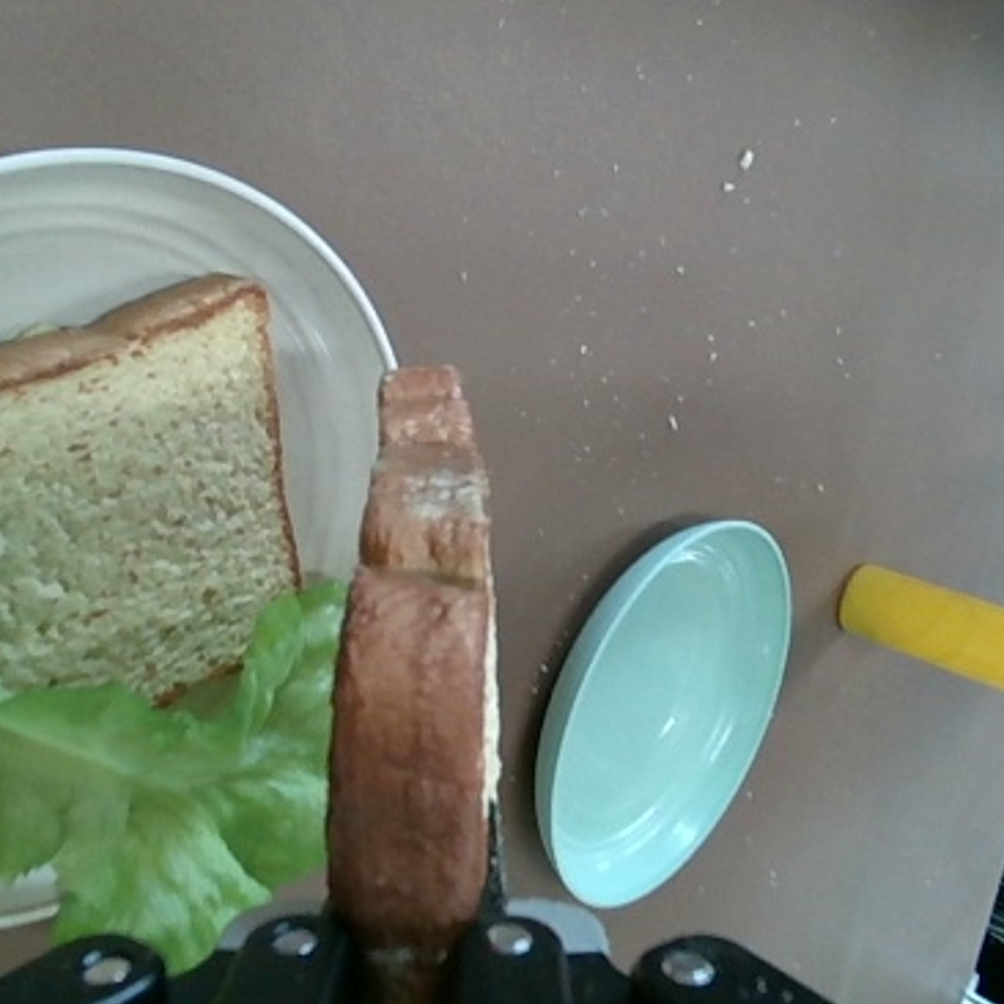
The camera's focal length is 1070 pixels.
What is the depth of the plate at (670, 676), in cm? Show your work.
Real span: about 19.7 cm
Edges: (571, 887), (752, 524)
Apparent span = sqrt((752 - 571)^2 + (887 - 524)^2) = 406 px
Depth = focal length * real span / apparent span = 1070 * 19.7 / 406 = 51.9 cm
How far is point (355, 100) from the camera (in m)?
0.320
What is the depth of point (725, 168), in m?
0.476
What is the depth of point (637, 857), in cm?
54.9
